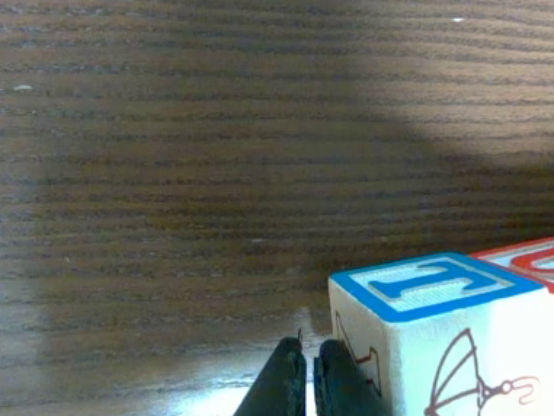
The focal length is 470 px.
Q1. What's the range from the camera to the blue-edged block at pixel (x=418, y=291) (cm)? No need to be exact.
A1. 8 cm

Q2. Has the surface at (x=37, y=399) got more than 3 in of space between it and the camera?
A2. Yes

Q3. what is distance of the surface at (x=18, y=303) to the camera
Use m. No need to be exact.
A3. 0.10 m

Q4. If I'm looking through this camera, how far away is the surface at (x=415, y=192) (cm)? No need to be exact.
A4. 12 cm

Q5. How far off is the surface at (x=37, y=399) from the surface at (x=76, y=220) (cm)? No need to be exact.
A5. 4 cm

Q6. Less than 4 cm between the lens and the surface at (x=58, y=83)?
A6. No

